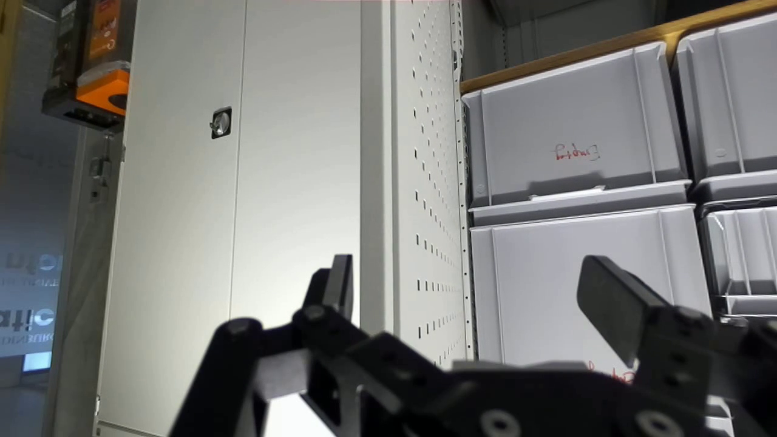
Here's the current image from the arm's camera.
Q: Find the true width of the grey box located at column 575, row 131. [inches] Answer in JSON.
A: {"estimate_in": 10.0}
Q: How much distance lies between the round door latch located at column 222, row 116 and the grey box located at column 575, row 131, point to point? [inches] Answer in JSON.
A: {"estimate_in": 40.5}
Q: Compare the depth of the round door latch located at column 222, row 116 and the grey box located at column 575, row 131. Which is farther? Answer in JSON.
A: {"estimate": "round door latch"}
